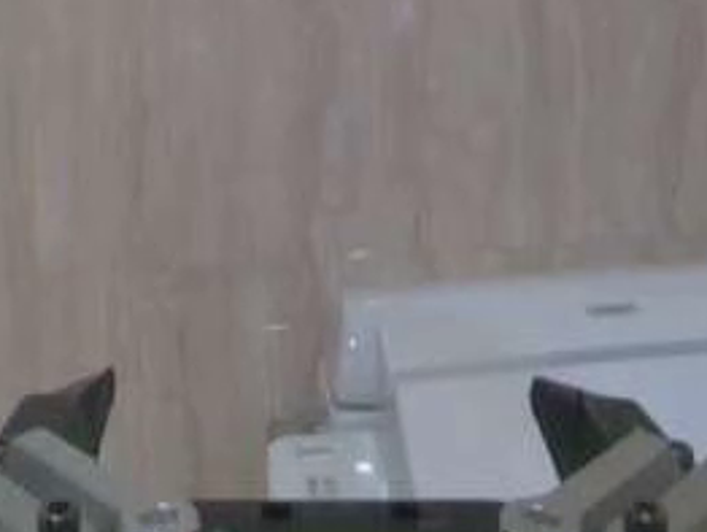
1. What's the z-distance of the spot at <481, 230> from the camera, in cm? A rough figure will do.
95
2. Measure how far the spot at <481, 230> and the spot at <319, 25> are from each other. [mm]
238
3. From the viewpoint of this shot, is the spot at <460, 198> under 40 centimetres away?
No
